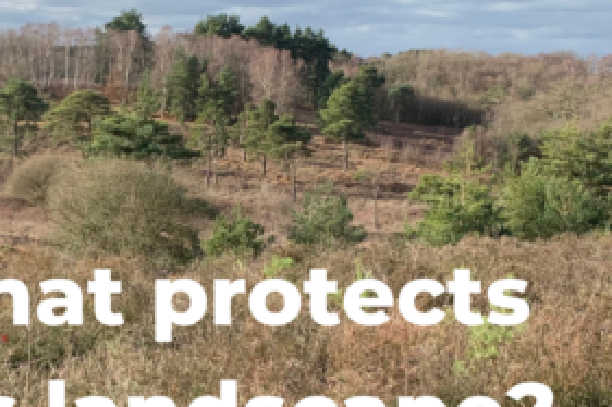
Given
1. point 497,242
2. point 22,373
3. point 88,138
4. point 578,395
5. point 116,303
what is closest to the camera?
point 578,395

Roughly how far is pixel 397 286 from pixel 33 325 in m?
3.84

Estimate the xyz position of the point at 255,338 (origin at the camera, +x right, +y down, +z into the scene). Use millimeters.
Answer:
(-388, 1031, 6128)

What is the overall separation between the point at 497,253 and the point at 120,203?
17.4m

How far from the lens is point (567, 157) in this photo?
117ft

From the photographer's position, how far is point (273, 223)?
43536 millimetres

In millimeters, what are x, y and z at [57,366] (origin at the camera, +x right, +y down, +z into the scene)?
(-1894, 1247, 5953)

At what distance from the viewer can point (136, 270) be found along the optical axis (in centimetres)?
1022

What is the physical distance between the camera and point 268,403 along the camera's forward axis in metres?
4.30

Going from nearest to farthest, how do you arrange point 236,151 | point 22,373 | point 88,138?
point 22,373, point 88,138, point 236,151

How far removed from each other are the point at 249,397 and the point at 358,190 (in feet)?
172

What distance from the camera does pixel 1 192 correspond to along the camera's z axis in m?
45.0

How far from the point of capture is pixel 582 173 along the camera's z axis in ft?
117

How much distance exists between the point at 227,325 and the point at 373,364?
180cm

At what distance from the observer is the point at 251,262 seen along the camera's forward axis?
462 inches

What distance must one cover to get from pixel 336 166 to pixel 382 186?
7.83 m

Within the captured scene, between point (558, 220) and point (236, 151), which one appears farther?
point (236, 151)

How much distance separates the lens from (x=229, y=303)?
7.53 metres

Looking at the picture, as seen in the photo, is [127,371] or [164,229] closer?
[127,371]

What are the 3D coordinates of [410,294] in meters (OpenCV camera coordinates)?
(0.84, 0.76, 6.76)

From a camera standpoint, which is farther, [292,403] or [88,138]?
[88,138]

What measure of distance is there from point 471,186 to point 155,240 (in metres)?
9.74

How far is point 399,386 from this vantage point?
4794 mm
